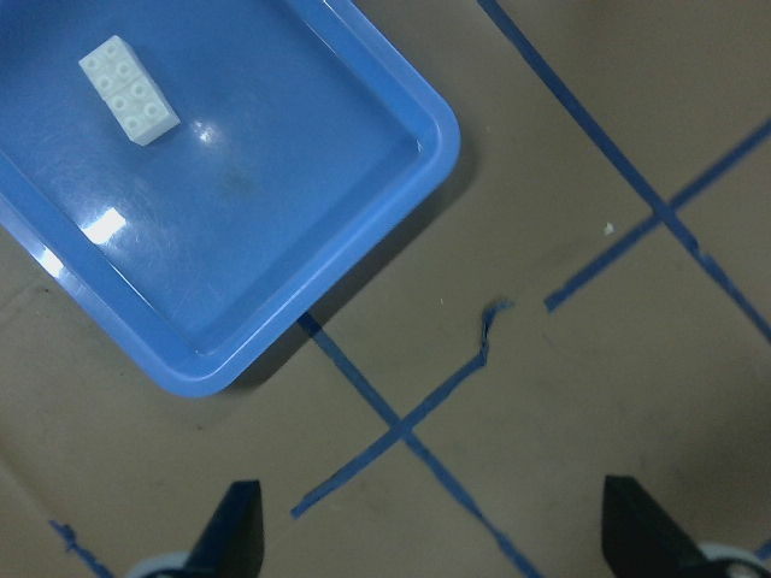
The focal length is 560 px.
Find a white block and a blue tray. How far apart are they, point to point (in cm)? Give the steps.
White block: at (113, 69), depth ~ 37.3 cm
Blue tray: at (196, 240), depth ~ 39.6 cm
Offset in the image plane ~ 12.2 cm
Depth offset = 39.6 - 37.3 = 2.3 cm
Total distance = sqrt(offset in the image plane**2 + depth offset**2) = sqrt(12.2**2 + 2.3**2) = 12.4 cm
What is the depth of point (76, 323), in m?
0.40
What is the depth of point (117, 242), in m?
0.40
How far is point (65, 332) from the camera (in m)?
0.40
